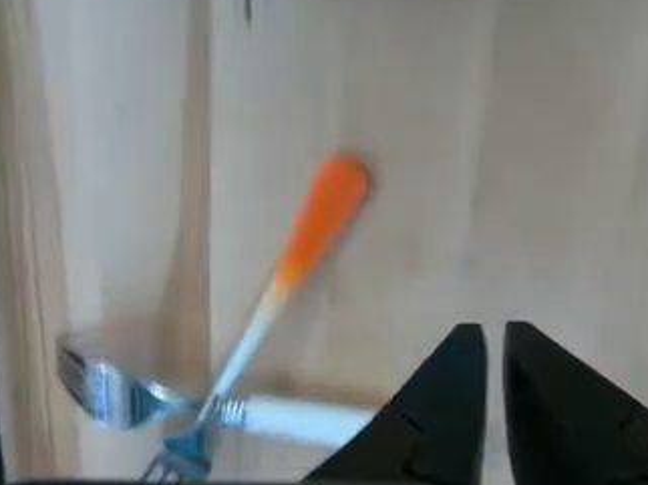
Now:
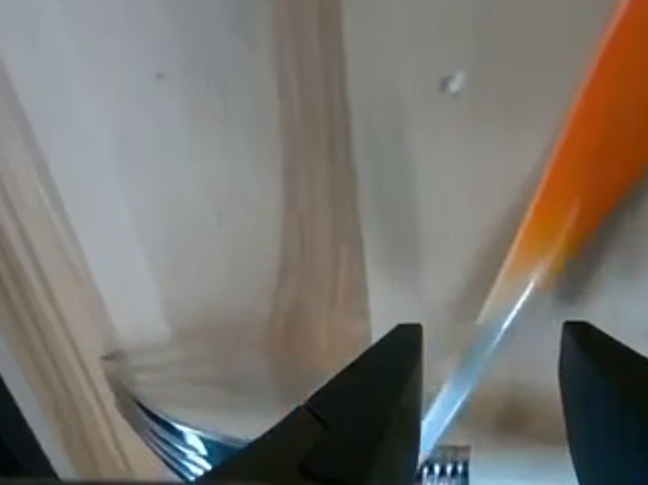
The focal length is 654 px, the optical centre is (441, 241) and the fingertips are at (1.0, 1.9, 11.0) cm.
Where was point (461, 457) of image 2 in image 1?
[243, 402]
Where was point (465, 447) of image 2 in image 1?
[246, 396]
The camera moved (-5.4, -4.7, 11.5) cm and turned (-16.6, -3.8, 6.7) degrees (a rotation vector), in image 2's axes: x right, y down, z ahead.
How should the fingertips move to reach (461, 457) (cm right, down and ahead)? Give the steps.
Same point in image 1: (243, 402)
Lens distortion: small
With the camera's turn undone = (243, 402) rotated by (16.6, 3.8, -6.7) degrees = (303, 227)
Shift in y = 227 − 457 = -230 px
Pixels from centre = 227 − 241 = -14 px
Depth = (focal length × move down − pixels from centre × move ahead) ÷ shift = (654 × (-4.7) − (-14) × 11.5) ÷ (-230) = (-3073.8 − (-161)) ÷ (-230) = -2912.8 ÷ (-230) = 12.7 cm
Right of the camera = (x − centre x) × depth ÷ focal length = (461 − 441) × 12.7 ÷ 654 = 0.4 cm
Down from the camera = (y − centre y) × depth ÷ focal length = (457 − 241) × 12.7 ÷ 654 = 4.2 cm
From the fingertips = (right, down, depth) − fingertips = (0.4, 4.2, 12.7) − (1.0, 1.9, 11.0) = (-0.6, 2.3, 1.7) cm
Is that point where the fingertips would close? no
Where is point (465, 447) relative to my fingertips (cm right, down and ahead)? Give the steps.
Same point in image 1: (246, 396)
Lens distortion: small
With the camera's turn undone = (246, 396) rotated by (16.6, 3.8, -6.7) degrees = (305, 221)
Shift in y = 221 − 447 = -226 px
Pixels from centre = 221 − 241 = -20 px
Depth = (focal length × move down − pixels from centre × move ahead) ÷ shift = (654 × (-4.7) − (-20) × 11.5) ÷ (-226) = (-3073.8 − (-230)) ÷ (-226) = -2843.8 ÷ (-226) = 12.6 cm
Right of the camera = (x − centre x) × depth ÷ focal length = (465 − 441) × 12.6 ÷ 654 = 0.5 cm
Down from the camera = (y − centre y) × depth ÷ focal length = (447 − 241) × 12.6 ÷ 654 = 4.0 cm
From the fingertips = (right, down, depth) − fingertips = (0.5, 4.0, 12.6) − (1.0, 1.9, 11.0) = (-0.5, 2.1, 1.6) cm
Is that point where the fingertips would close? no
